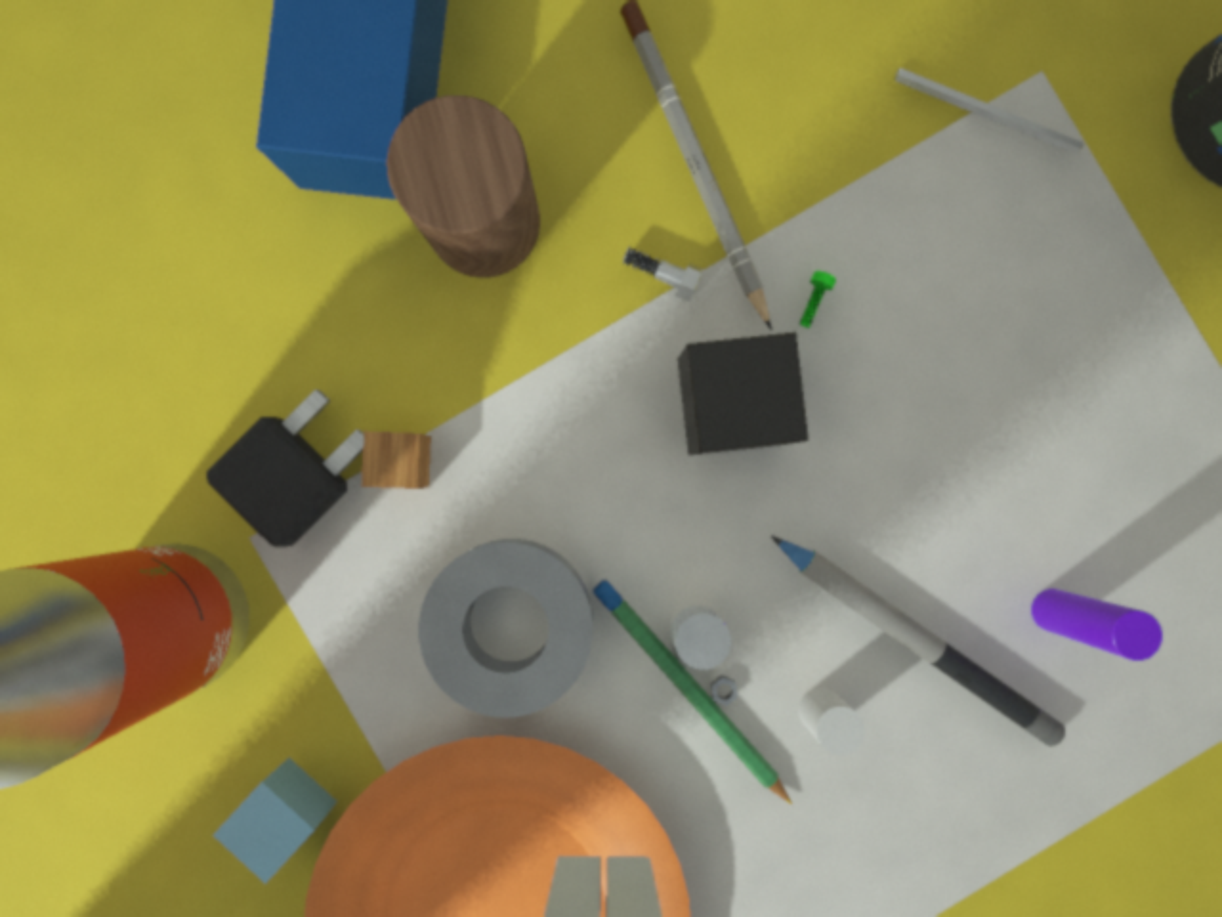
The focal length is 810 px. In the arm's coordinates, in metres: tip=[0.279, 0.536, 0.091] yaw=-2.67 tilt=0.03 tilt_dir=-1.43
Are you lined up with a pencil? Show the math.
Pencil: pixel (690, 688)
Going straight down, the gripper lands at: (601, 657)
Error right in the picture ≈ 0.034 m
Error up in the picture ≈ -0.011 m
Picture right, in the arm's axes = (cos(yaw), sin(yaw)) = (cos(-2.67), sin(-2.67)) = (-0.891, -0.454)
Picture up, in the arm's axes = (-sin(yaw), cos(yaw)) = (0.454, -0.891)
Move = error right * picture right + error up * picture up = 0.034 * (-0.891, -0.454) + (-0.011) * (0.454, -0.891) = (-0.035, -0.006) m
Target = tip + move = (0.279, 0.536) + (-0.035, -0.006) = (0.244, 0.530) m
Distance to move = sqrt((-0.035)^2 + (-0.006)^2) = 0.036 m
Lined up (within 0.02 m)? 0.036 >= 0.02, so no
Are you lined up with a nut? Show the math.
Nut: pixel (726, 698)
Going straight down, the gripper lands at: (601, 657)
Error right in the picture ≈ 0.049 m
Error up in the picture ≈ -0.015 m
Picture right, in the arm's axes = (cos(yaw), sin(yaw)) = (cos(-2.67), sin(-2.67)) = (-0.891, -0.454)
Picture up, in the arm's axes = (-sin(yaw), cos(yaw)) = (0.454, -0.891)
Move = error right * picture right + error up * picture up = 0.049 * (-0.891, -0.454) + (-0.015) * (0.454, -0.891) = (-0.050, -0.009) m
Target = tip + move = (0.279, 0.536) + (-0.050, -0.009) = (0.229, 0.527) m
Distance to move = sqrt((-0.050)^2 + (-0.009)^2) = 0.051 m
Lined up (within 0.02 m)? 0.051 >= 0.02, so no
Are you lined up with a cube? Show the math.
Cube: pixel (396, 461)
Going straight down, the gripper lands at: (601, 657)
Error right in the picture ≈ -0.077 m
Error up in the picture ≈ 0.076 m
Picture right, in the arm's axes = (cos(yaw), sin(yaw)) = (cos(-2.67), sin(-2.67)) = (-0.891, -0.454)
Picture up, in the arm's axes = (-sin(yaw), cos(yaw)) = (0.454, -0.891)
Move = error right * picture right + error up * picture up = -0.077 * (-0.891, -0.454) + 0.076 * (0.454, -0.891) = (0.103, -0.033) m
Target = tip + move = (0.279, 0.536) + (0.103, -0.033) = (0.382, 0.503) m
Distance to move = sqrt(0.103^2 + (-0.033)^2) = 0.108 m
Lined up (within 0.02 m)? 0.108 >= 0.02, so no
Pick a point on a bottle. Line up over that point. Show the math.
Bottle: pixel (107, 646)
Going straight down, the gripper lands at: (601, 657)
Error right in the picture ≈ -0.139 m
Error up in the picture ≈ 0.022 m
Picture right, in the arm's axes = (cos(yaw), sin(yaw)) = (cos(-2.67), sin(-2.67)) = (-0.891, -0.454)
Picture up, in the arm's axes = (-sin(yaw), cos(yaw)) = (0.454, -0.891)
Move = error right * picture right + error up * picture up = -0.139 * (-0.891, -0.454) + 0.022 * (0.454, -0.891) = (0.134, 0.044) m
Target = tip + move = (0.279, 0.536) + (0.134, 0.044) = (0.413, 0.580) m
Distance to move = sqrt(0.134^2 + 0.044^2) = 0.141 m
Already lined up (within 0.02 m)? 0.141 >= 0.02, so no
